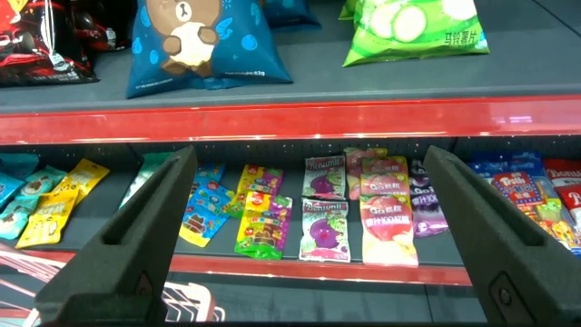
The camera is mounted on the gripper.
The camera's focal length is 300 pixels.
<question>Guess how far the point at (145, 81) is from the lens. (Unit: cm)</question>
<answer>36.1 cm</answer>
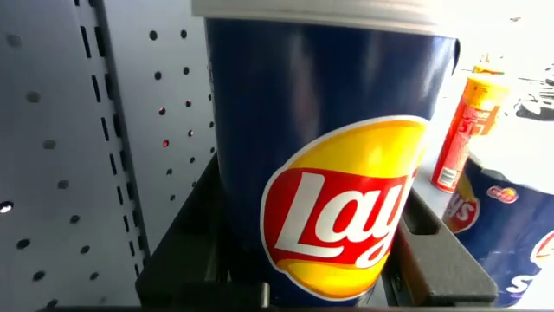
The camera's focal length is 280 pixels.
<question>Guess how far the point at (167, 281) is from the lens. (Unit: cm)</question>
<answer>6.5 cm</answer>
